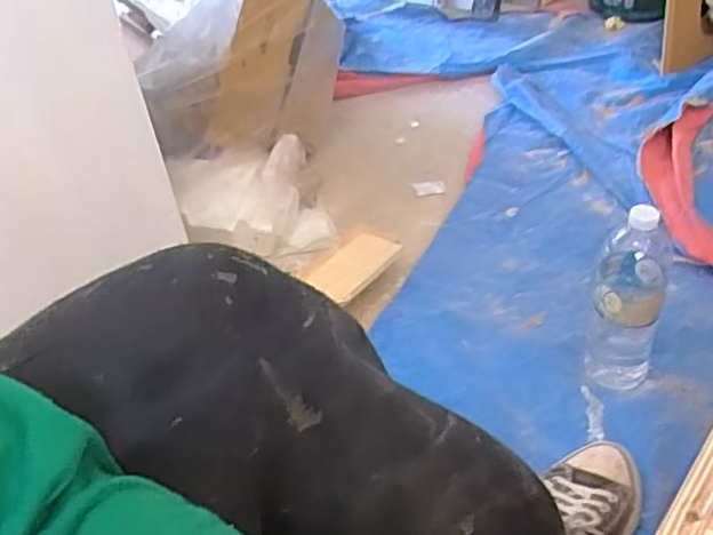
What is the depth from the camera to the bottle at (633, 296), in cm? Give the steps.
Opposite edges: (647, 204), (609, 389)
Actual size across the line of sight: about 22.6 cm
Apparent size = sqrt((647 - 609)^2 + (389 - 204)^2) = 189 px
Focal length: about 690 px
Distance = focal length * actual size / apparent size = 690 * 22.6 / 189 = 82.5 cm
